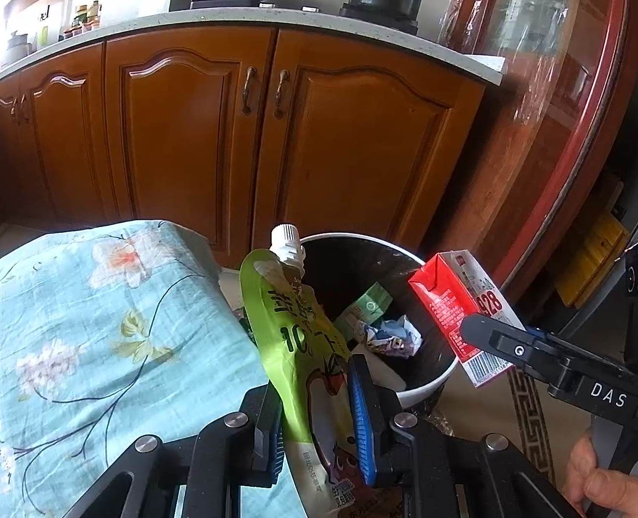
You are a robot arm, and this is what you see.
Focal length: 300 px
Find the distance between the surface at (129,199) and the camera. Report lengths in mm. 701 millimetres
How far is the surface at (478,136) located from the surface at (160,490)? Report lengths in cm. 88.2 centimetres
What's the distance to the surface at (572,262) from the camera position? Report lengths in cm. 80.9 centimetres
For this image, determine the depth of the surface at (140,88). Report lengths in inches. 20.3 inches
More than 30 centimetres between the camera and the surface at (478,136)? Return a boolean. True
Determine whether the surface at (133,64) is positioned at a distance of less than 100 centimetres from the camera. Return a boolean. True
